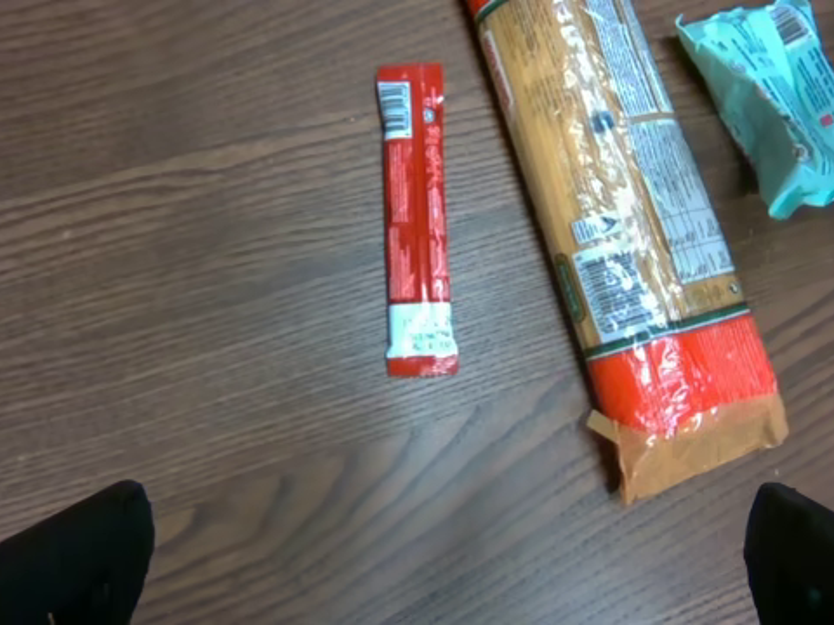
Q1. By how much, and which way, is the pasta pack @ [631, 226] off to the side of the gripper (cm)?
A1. right by 8.8 cm

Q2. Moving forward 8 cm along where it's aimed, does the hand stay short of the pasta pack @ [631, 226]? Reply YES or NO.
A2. YES

